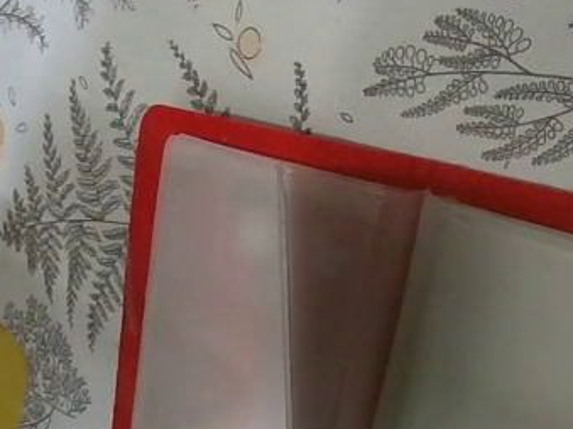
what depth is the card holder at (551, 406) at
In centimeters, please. 11.0 centimeters
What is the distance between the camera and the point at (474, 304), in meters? 0.118 meters
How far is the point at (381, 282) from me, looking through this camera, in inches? 5.0 inches
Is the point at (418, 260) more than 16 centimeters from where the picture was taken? Nope
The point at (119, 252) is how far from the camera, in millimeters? 194 millimeters
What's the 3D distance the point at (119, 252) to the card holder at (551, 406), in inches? 5.0 inches
